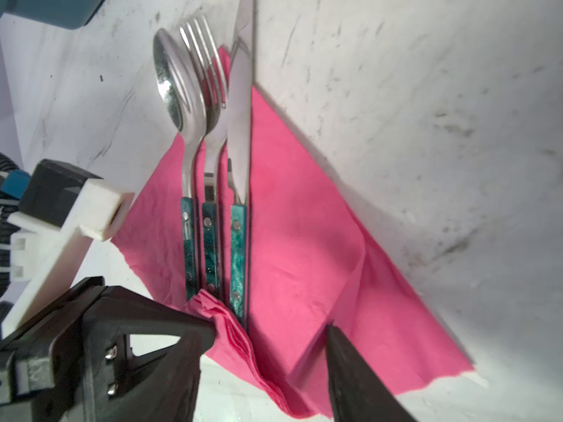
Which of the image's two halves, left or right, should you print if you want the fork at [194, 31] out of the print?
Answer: Right.
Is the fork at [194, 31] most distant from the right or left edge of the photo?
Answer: Right.
